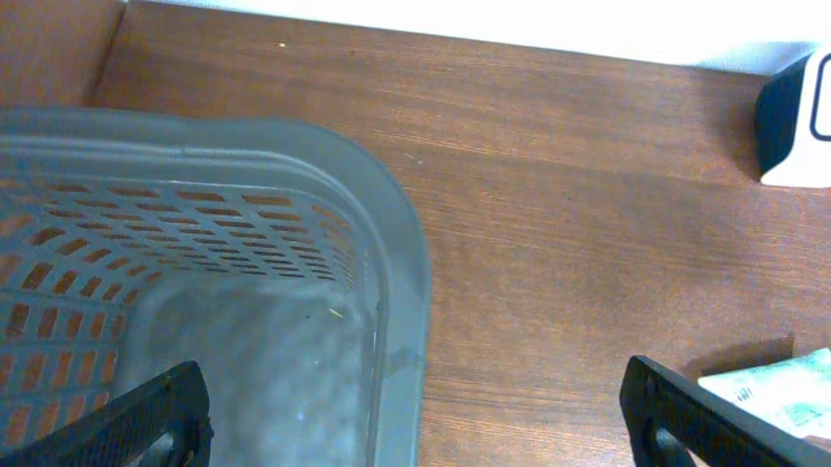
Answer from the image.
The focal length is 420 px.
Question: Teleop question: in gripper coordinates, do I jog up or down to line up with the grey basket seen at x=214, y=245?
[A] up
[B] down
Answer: [B]

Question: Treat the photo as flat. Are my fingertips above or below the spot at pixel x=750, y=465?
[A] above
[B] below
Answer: [A]

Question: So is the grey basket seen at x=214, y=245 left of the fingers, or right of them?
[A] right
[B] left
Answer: [B]

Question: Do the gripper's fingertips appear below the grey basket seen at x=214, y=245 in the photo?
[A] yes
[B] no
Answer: [A]

